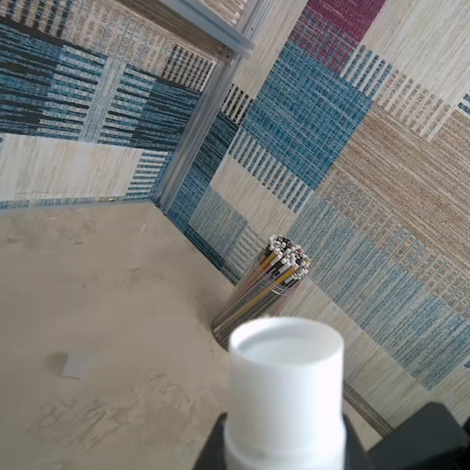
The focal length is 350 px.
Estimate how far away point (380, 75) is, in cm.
62.1
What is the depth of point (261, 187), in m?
0.749
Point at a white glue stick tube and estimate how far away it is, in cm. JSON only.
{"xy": [284, 428], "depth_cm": 6.2}
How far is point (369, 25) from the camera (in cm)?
61.7
